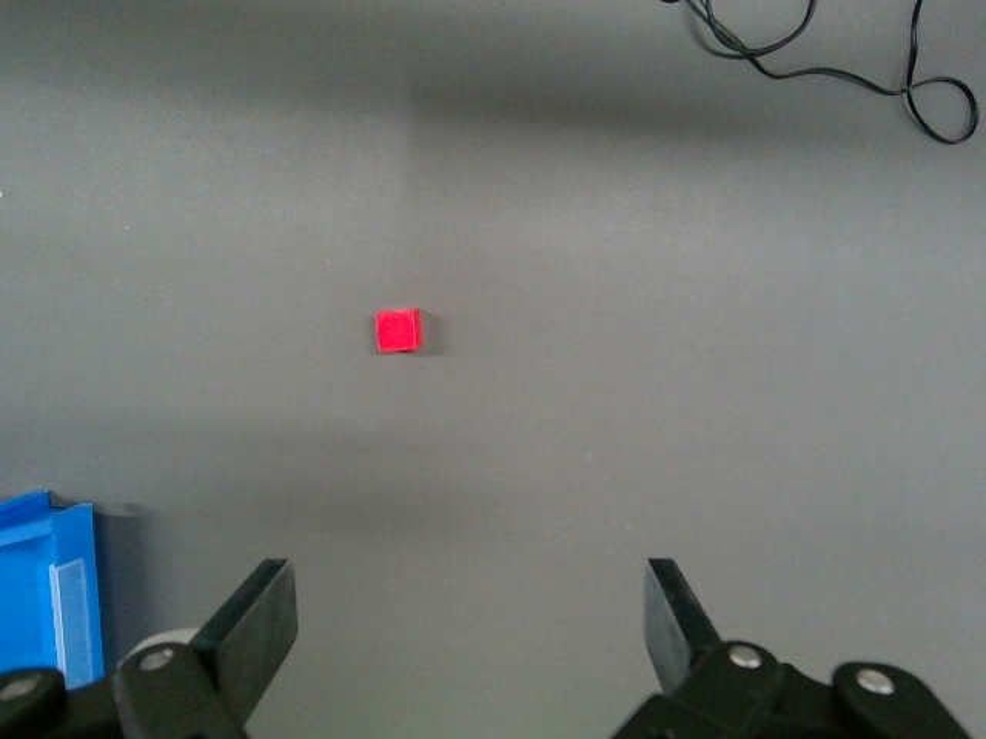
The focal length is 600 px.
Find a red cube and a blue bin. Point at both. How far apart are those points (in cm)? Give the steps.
Red cube: at (398, 327), depth ≈ 55.5 cm
Blue bin: at (67, 630), depth ≈ 56.8 cm
Offset across the image ≈ 43.3 cm
Depth offset = 56.8 - 55.5 = 1.3 cm
Distance = √(offset across the image² + depth offset²) = √(43.3² + 1.3²) = 43.3 cm
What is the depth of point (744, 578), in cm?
61.8
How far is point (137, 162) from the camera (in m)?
0.565
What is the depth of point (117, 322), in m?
0.589
